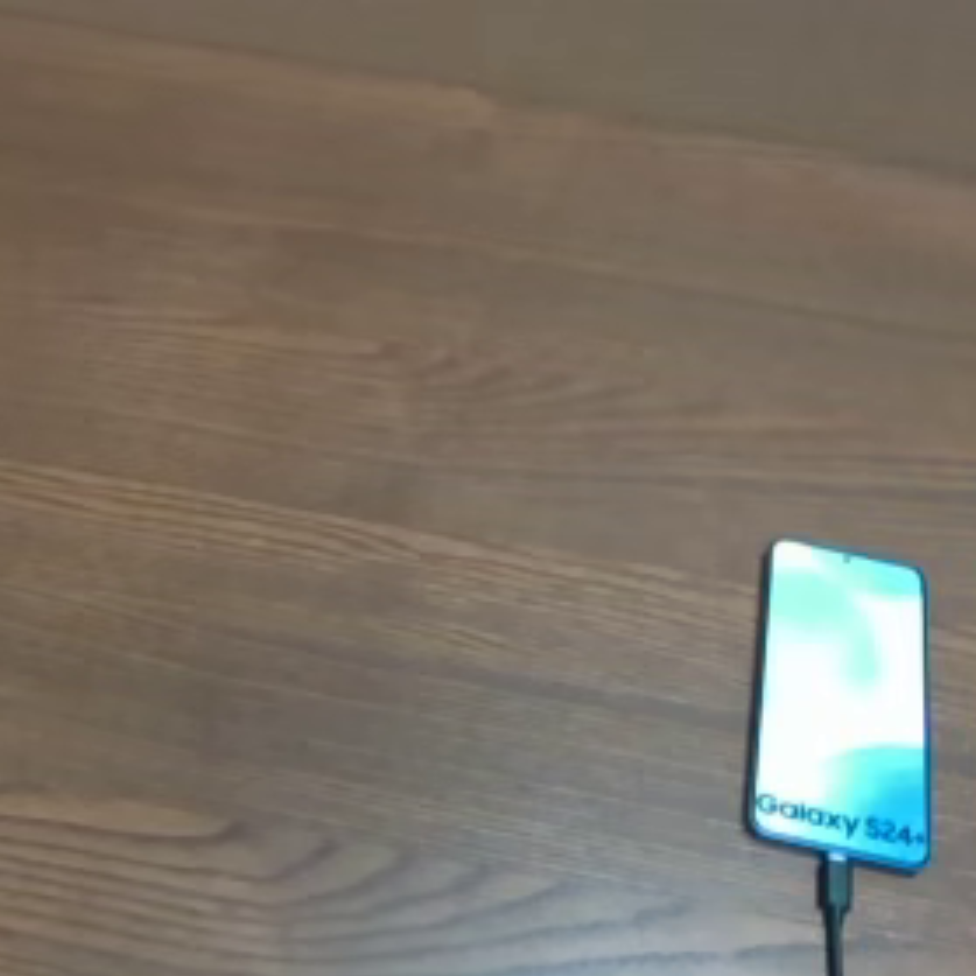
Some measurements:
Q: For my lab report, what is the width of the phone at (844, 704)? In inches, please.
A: It measures about 3.1 in.
